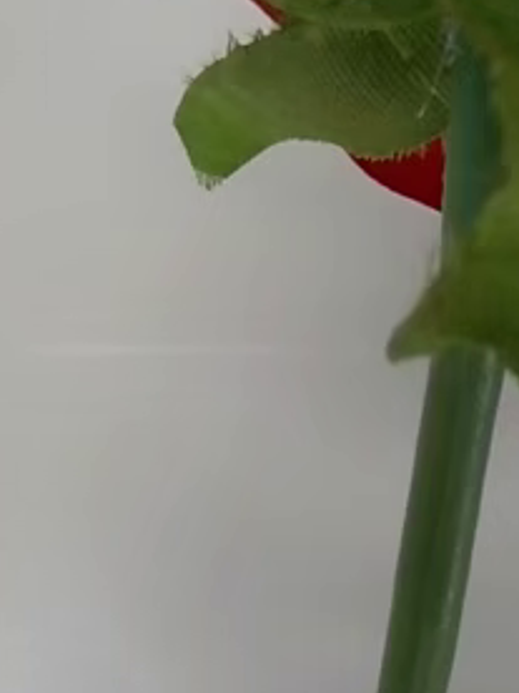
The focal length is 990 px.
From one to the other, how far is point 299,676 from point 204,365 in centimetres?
8.4

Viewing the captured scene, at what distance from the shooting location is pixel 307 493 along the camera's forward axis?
0.231 metres

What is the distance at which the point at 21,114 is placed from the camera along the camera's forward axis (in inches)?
8.34

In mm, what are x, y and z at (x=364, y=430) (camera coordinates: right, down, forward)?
(24, 20, 227)

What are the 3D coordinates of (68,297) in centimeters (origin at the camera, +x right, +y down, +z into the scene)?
(-4.0, -1.0, 22.1)

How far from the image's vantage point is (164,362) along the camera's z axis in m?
0.224

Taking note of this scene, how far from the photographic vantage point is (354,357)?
0.223 metres

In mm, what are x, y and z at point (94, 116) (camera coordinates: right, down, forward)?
(-33, -46, 212)

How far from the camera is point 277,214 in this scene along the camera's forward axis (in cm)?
21.5

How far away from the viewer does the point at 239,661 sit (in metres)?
0.242

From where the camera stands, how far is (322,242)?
0.217 m

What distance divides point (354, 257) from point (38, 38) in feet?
0.251

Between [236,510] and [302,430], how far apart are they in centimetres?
2.5

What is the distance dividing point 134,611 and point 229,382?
63mm

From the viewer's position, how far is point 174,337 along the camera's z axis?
8.76 inches

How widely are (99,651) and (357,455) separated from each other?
0.265ft

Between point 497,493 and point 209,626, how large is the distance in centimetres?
7.8

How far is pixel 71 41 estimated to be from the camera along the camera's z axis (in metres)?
0.208
